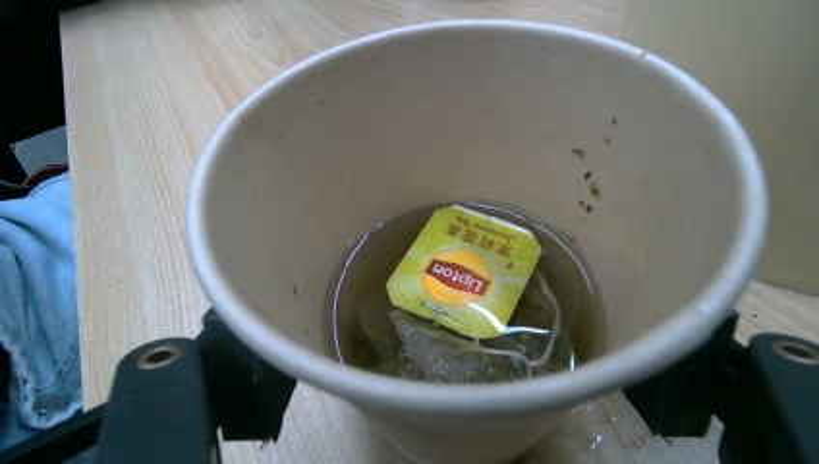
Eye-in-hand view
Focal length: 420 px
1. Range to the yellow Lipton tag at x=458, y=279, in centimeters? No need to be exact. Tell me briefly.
Estimated at 8 centimeters.
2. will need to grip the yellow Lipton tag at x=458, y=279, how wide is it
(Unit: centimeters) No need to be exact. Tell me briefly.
I'd say 2 centimeters.
